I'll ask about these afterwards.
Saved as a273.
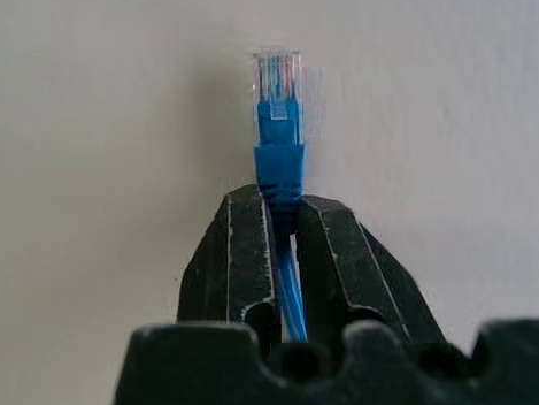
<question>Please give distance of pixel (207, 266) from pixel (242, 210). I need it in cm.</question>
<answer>2.7 centimeters.</answer>
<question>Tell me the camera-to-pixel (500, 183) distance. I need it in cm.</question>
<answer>12.3 centimeters.</answer>
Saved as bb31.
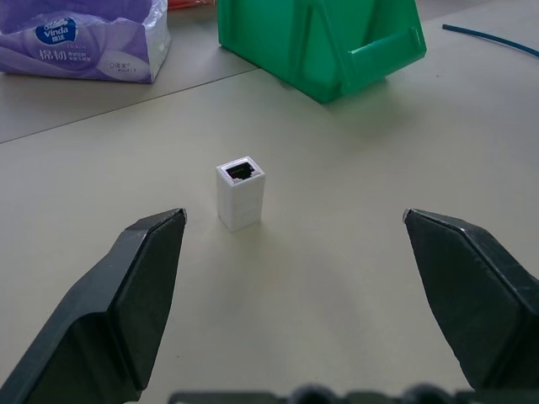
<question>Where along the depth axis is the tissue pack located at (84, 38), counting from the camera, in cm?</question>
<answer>24.4 centimeters.</answer>
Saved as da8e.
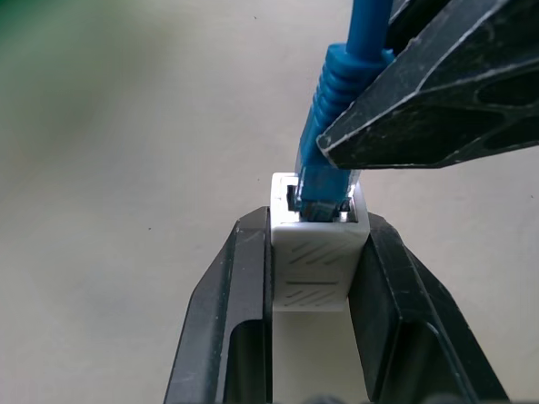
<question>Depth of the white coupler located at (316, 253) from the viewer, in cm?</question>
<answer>7.8 centimeters.</answer>
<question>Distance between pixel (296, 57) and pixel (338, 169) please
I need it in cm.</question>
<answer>8.5 centimeters.</answer>
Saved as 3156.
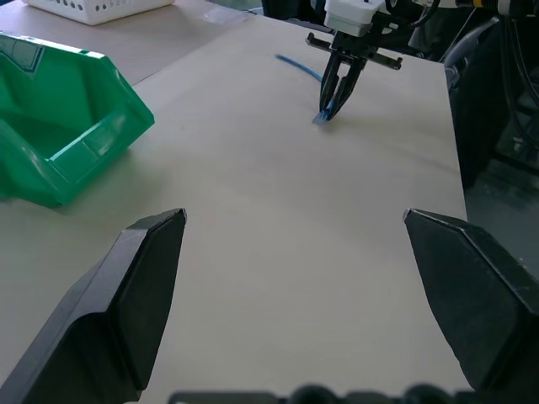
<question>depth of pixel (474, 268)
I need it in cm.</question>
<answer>7.2 centimeters.</answer>
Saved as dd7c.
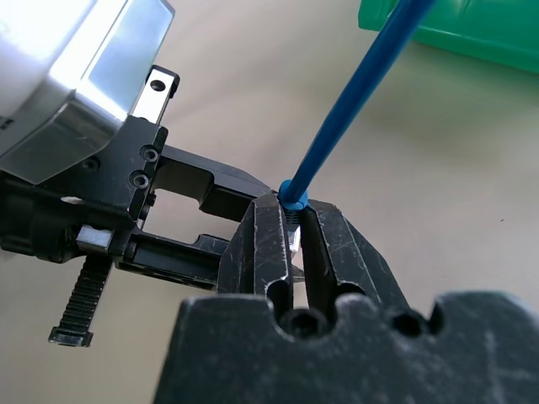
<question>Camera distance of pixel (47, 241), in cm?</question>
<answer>10.2 centimeters.</answer>
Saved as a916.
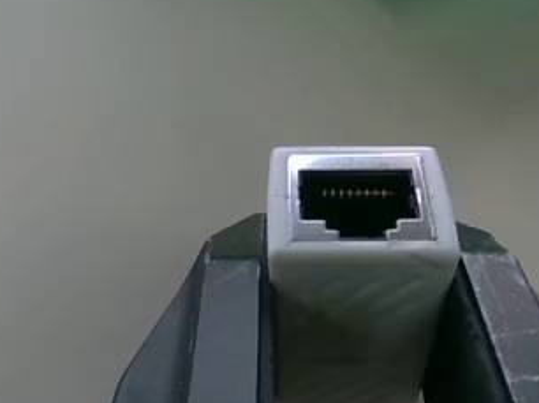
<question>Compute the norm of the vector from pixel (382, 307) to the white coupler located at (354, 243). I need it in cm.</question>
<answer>0.8 centimeters.</answer>
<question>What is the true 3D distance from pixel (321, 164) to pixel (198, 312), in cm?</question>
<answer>2.3 centimeters.</answer>
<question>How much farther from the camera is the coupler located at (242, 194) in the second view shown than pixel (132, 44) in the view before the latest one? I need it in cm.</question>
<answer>9.4 centimeters.</answer>
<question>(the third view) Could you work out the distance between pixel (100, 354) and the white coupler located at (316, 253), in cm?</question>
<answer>6.8 centimeters.</answer>
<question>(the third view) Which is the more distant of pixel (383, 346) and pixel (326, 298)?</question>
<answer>Pixel (326, 298).</answer>
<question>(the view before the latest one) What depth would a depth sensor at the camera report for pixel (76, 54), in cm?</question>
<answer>6.5 centimeters.</answer>
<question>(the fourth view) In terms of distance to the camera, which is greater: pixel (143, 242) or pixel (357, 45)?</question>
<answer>Pixel (357, 45).</answer>
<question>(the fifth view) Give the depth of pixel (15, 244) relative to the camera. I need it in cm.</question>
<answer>10.3 centimeters.</answer>
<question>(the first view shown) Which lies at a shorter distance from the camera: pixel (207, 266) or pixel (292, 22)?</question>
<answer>Pixel (207, 266).</answer>
